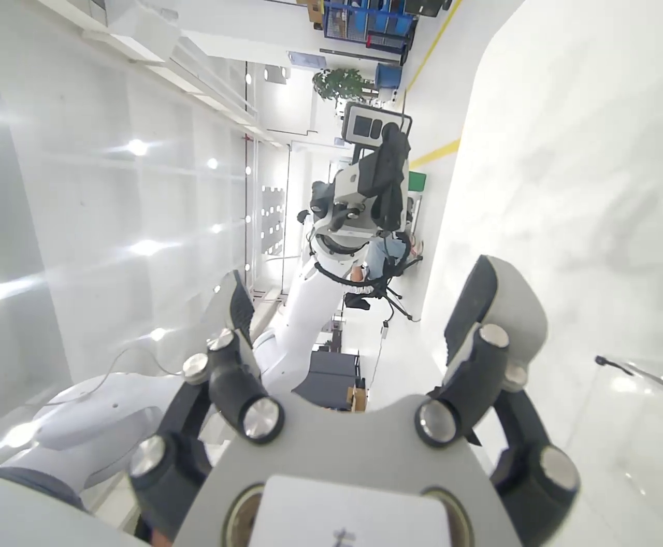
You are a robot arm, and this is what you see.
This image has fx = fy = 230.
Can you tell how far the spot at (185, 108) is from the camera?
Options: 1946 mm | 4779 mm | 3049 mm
4779 mm

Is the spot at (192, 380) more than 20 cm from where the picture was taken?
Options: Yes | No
No

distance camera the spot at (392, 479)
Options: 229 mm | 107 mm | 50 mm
50 mm

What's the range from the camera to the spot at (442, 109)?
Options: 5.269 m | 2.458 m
2.458 m

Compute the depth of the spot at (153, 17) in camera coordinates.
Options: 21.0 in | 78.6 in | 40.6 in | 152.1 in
152.1 in

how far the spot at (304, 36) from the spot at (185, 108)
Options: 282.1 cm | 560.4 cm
282.1 cm

